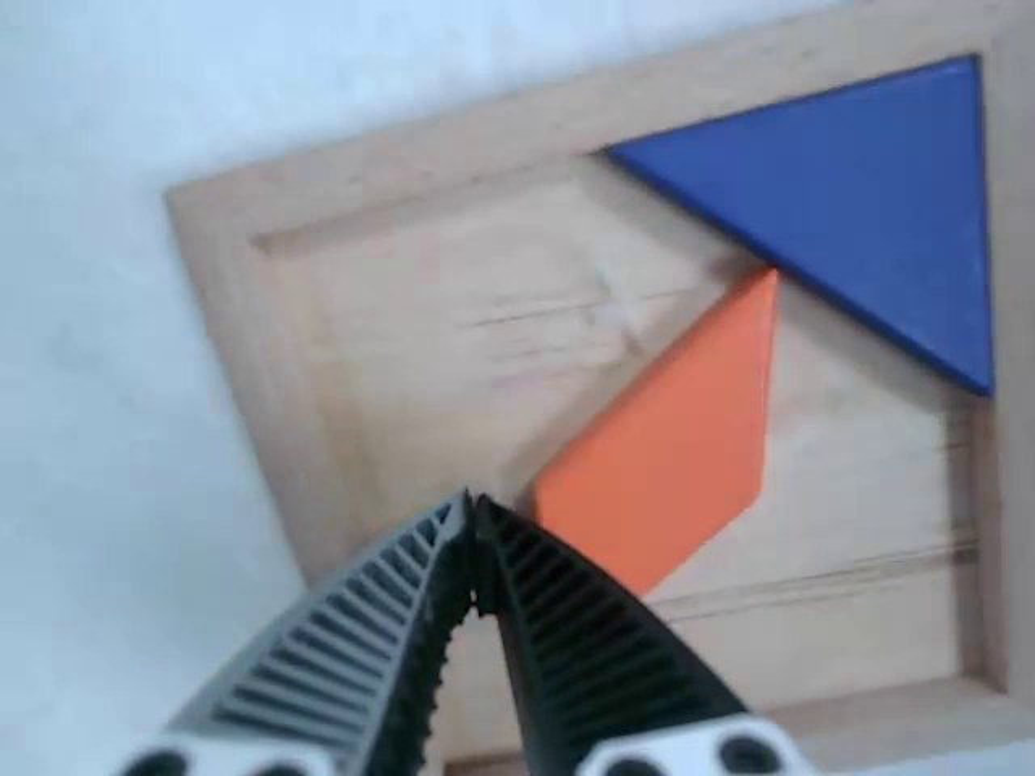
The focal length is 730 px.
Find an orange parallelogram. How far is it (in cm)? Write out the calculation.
Pixel: (663, 455)
Opposite edges: (638, 377), (754, 501)
Size in pixels = √((754 - 638)² + (501 - 377)²) = 170 px
Actual size ≈ 2.9 cm
Depth = focal length · actual size / size in pixels = 730 · 2.9 / 170 = 12.5 cm
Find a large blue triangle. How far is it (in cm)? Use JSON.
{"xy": [857, 212], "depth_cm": 10.3}
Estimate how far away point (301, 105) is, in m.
0.106
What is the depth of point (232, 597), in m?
0.129
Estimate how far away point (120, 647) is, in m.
0.133
